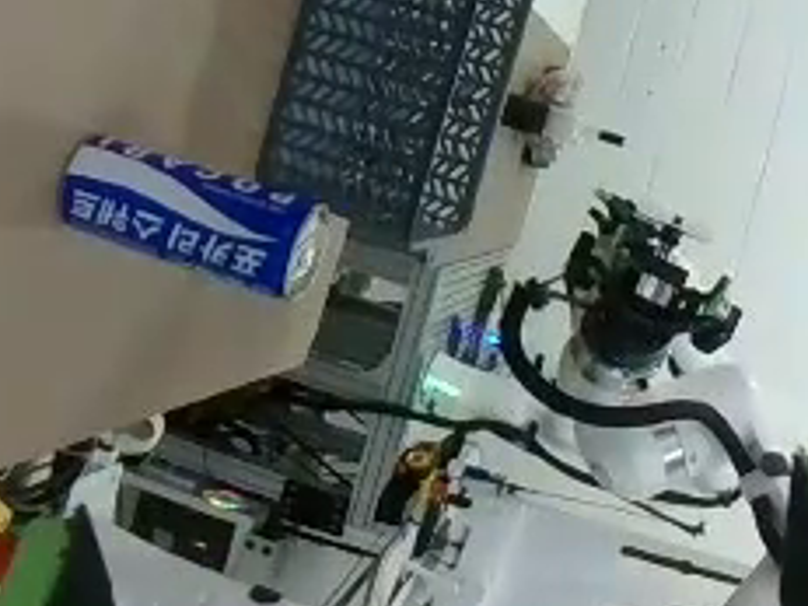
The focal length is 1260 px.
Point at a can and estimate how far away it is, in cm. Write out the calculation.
Pixel: (148, 201)
Edges: (63, 177), (320, 255)
Apparent size = √((320 - 63)² + (255 - 177)²) = 269 px
True size ≈ 14.2 cm
Depth = focal length · true size / apparent size = 1260 · 14.2 / 269 = 66.5 cm
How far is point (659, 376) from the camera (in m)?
1.106
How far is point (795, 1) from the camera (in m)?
3.819
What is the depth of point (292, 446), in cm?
300.8
